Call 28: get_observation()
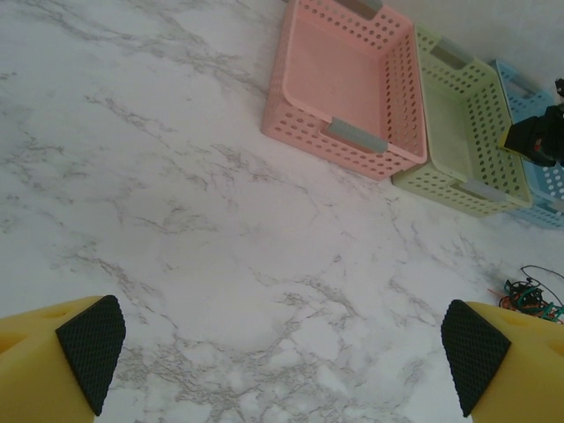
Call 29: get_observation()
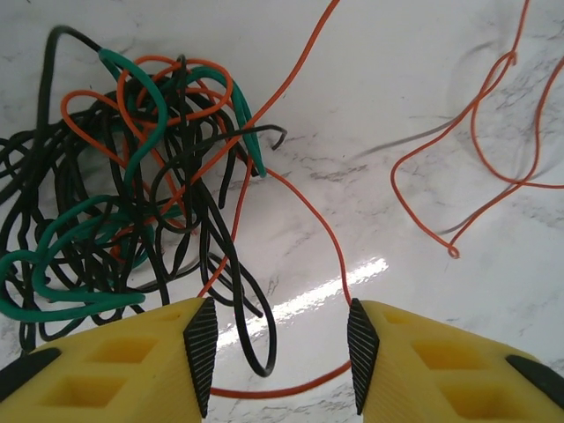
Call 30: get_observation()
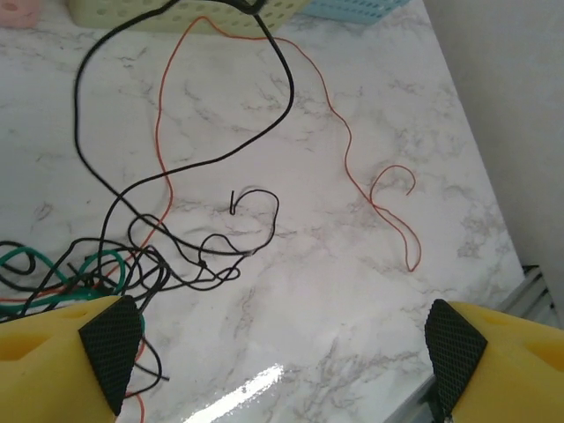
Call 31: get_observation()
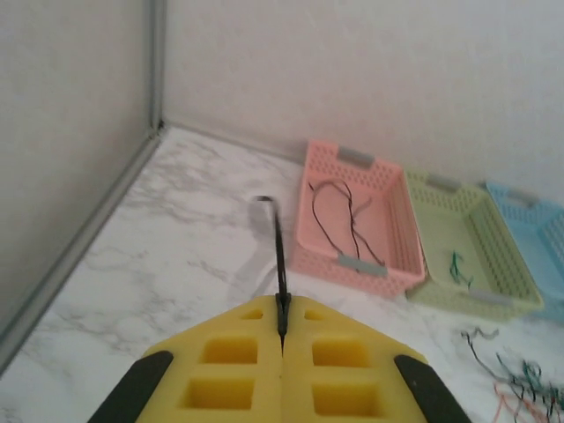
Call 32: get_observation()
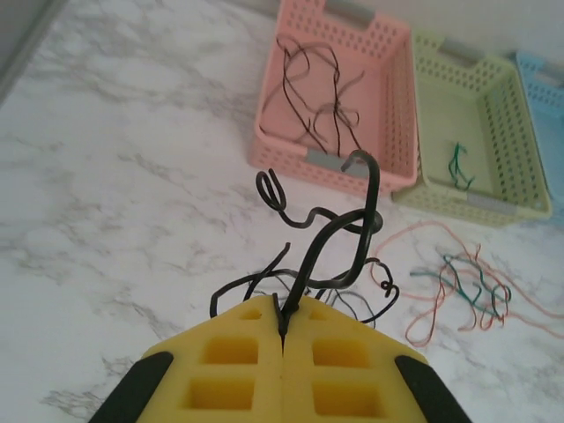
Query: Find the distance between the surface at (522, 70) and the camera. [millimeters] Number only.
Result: 573
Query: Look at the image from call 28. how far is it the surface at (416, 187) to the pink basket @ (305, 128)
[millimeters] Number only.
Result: 210
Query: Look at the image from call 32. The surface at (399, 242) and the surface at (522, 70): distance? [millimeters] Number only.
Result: 382
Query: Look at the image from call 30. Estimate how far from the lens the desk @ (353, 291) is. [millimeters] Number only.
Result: 356
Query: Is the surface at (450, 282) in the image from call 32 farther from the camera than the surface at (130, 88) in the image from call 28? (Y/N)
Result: Y
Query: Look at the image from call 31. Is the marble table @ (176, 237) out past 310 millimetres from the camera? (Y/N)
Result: Y
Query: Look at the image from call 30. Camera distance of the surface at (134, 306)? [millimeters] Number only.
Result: 93
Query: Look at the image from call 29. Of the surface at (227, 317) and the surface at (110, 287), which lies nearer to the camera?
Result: surface at (110, 287)
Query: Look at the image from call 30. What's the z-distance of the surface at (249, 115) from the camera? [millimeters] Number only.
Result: 334
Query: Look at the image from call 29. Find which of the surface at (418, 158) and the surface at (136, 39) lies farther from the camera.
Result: surface at (418, 158)
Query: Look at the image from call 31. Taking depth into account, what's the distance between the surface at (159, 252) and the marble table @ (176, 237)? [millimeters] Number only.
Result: 37
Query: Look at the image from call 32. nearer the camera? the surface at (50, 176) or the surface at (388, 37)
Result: surface at (50, 176)
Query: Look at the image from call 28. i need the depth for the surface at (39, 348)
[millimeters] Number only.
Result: 66
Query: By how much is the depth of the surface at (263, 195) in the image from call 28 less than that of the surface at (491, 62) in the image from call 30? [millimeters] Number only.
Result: 204
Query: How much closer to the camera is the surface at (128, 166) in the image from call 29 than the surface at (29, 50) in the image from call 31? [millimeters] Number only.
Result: 235
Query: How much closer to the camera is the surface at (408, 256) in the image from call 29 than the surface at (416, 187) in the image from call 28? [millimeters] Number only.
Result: 320
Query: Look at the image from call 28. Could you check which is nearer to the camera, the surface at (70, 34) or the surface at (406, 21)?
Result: surface at (70, 34)
